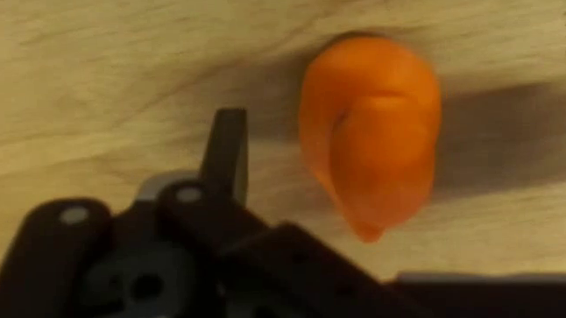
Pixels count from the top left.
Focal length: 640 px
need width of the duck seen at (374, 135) about 3.3 centimeters
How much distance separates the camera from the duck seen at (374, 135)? about 14.1 centimeters
